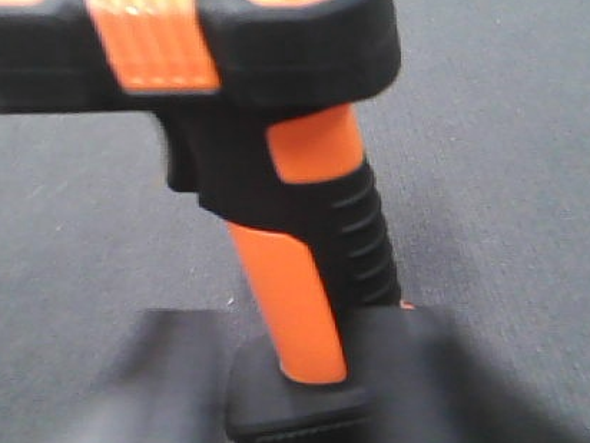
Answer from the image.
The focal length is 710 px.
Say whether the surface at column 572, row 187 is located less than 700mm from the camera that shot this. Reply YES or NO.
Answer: YES
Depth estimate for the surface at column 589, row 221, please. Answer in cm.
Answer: 30cm
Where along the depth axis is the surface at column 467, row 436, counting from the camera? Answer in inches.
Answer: 5in
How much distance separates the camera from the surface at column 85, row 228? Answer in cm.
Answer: 39cm
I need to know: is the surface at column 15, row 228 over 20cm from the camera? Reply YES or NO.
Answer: YES
